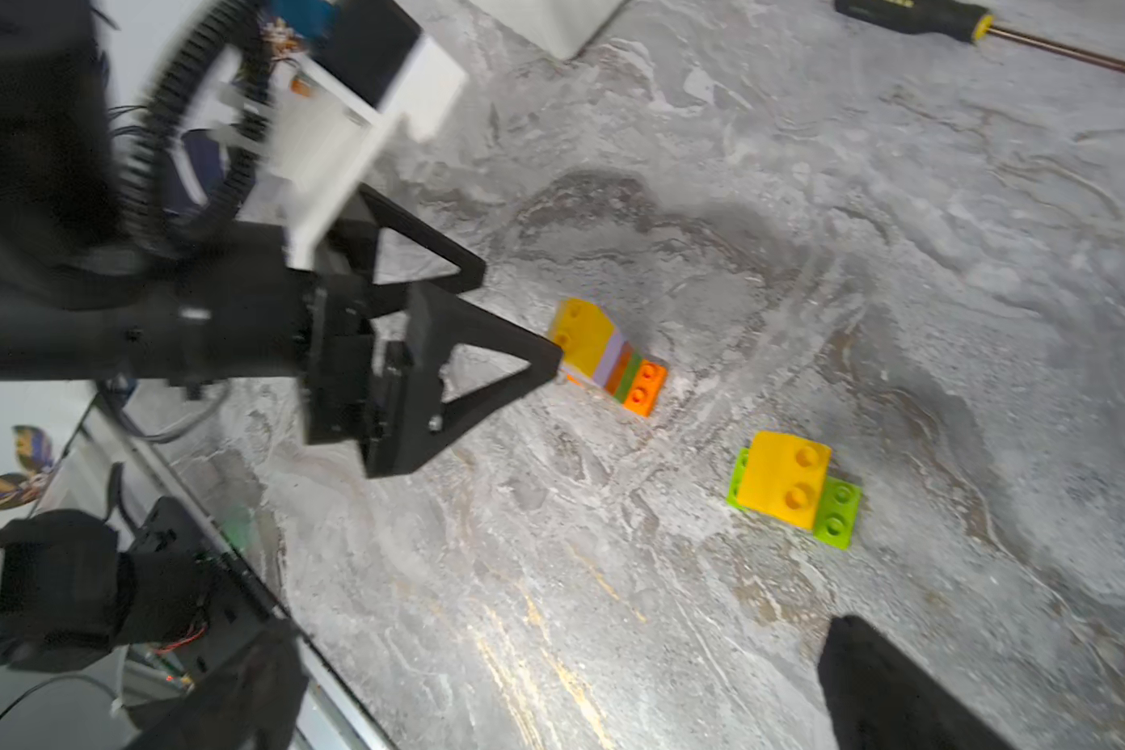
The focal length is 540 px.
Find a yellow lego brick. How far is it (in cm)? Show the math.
Pixel: (790, 461)
Edges: (745, 468), (822, 489)
Size in pixels = sqrt((822 - 745)^2 + (489 - 468)^2) = 80 px
True size: about 3.2 cm
Distance from the camera = focal length * true size / size in pixels = 540 * 3.2 / 80 = 21.6 cm
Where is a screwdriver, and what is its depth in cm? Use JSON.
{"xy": [903, 3], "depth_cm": 34.9}
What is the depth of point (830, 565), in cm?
28.6
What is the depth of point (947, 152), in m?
0.33
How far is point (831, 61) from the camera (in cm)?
38.1
